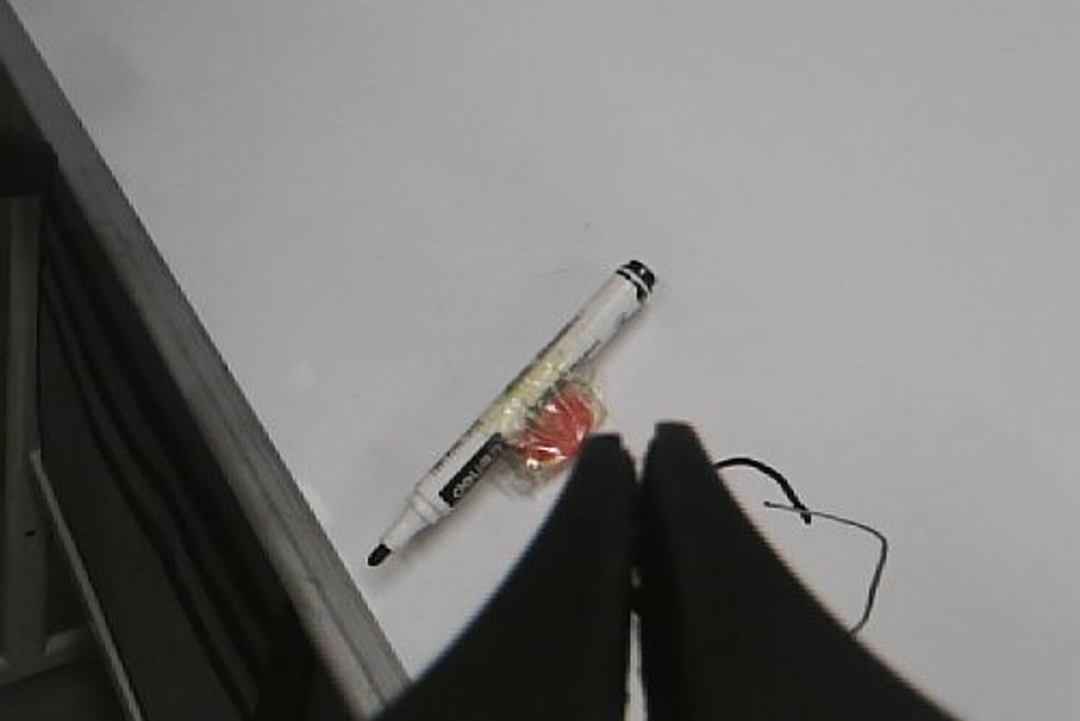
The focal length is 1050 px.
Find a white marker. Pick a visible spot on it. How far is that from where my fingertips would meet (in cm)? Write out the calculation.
Where the fingertips would meet: at (651, 507), depth ≈ 11.7 cm
White marker: at (605, 313), depth ≈ 39.3 cm
Forward = object depth - fingertip depth = 39.3 - 11.7 = 27.6 cm
Right of the fingertips ≈ -1.5 cm
Down from the fingertips ≈ 0.3 cm
Distance = √(forward² + right² + down²) = √(27.6² + (-1.5)² + 0.3²) = 27.6 cm
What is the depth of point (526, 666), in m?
0.070
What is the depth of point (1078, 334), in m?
0.359
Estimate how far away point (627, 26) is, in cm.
49.3
